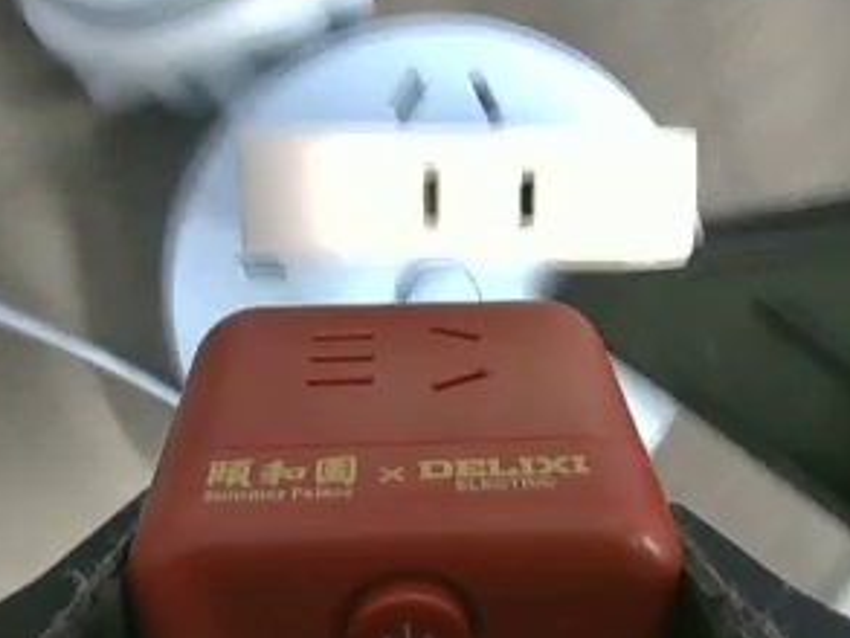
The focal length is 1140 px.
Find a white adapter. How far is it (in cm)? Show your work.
Position in the image: (509, 198)
Edges: (242, 197), (694, 197)
Size in the image = 694 - 242 = 452 px
Actual size ~ 6.1 cm
Distance from the camera = focal length * actual size / size in the image = 1140 * 6.1 / 452 = 15.4 cm
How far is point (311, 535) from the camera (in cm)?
10.9
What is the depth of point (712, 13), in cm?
35.5
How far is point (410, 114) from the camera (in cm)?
19.6
